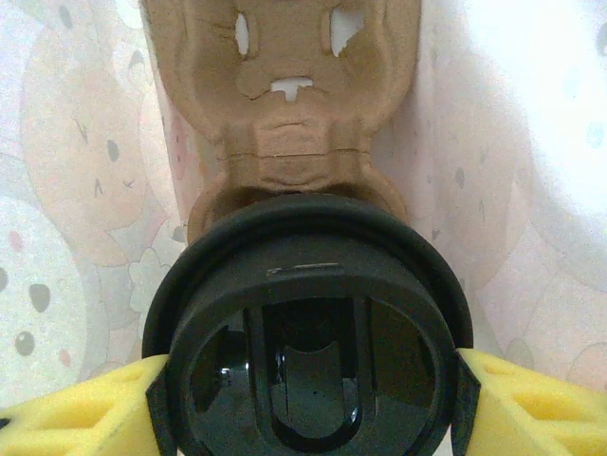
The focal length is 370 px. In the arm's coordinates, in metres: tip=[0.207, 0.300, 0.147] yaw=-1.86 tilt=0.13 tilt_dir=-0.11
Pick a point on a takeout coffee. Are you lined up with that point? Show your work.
Takeout coffee: pixel (309, 361)
Where the gripper would land: (313, 373)
Error right in the picture ≈ 0.000 m
Error up in the picture ≈ 0.010 m
Picture right, in the arm's axes = (cos(yaw), sin(yaw)) = (cos(-1.86), sin(-1.86)) = (-0.285, -0.958)
Picture up, in the arm's axes = (-sin(yaw), cos(yaw)) = (0.958, -0.285)
Move = error right × picture right + error up × picture up = 0.000 × (-0.285, -0.958) + 0.010 × (0.958, -0.285) = (0.010, -0.003) m
New position = tip + move = (0.207, 0.300) + (0.010, -0.003) = (0.217, 0.297) m
Distance to move = √(0.010² + (-0.003)²) = 0.010 m
Lined up (within 0.02 m)? 0.010 < 0.02, so yes
